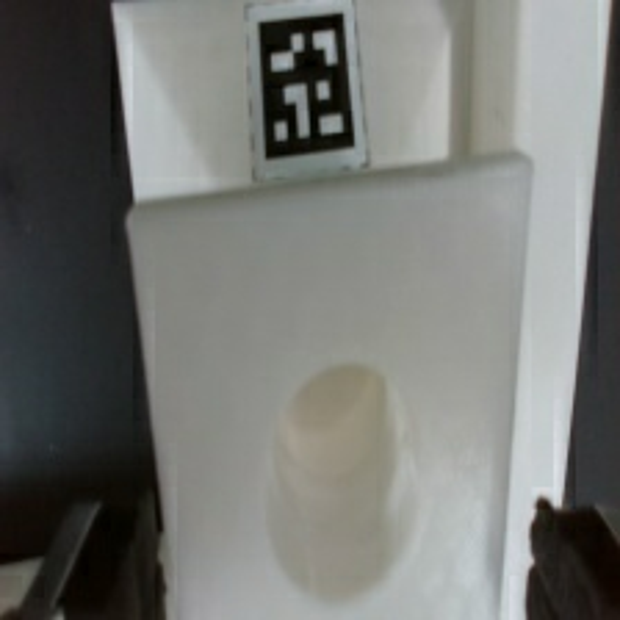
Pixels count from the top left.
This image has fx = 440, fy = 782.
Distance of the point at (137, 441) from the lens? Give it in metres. 0.132 m
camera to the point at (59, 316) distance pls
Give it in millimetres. 122 mm
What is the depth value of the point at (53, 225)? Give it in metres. 0.117 m
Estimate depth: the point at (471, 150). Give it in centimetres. 10.9 cm
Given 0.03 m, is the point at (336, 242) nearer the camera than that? Nope
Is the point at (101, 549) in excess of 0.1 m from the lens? Nope
